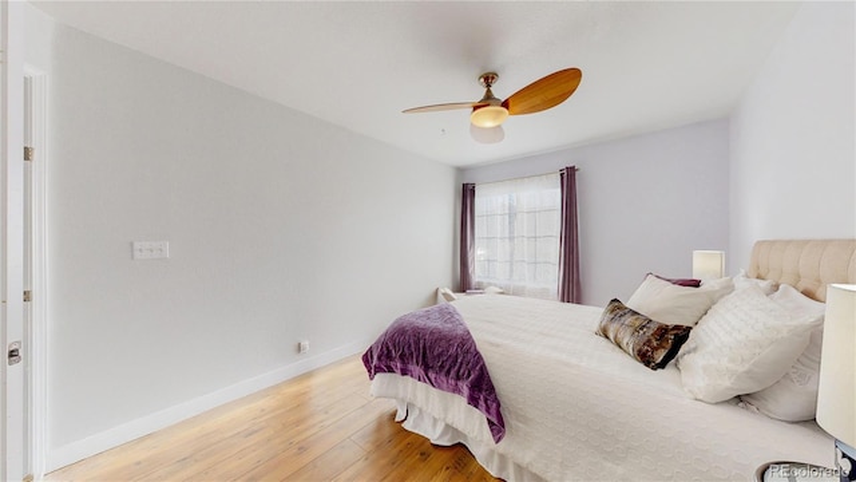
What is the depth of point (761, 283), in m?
1.42
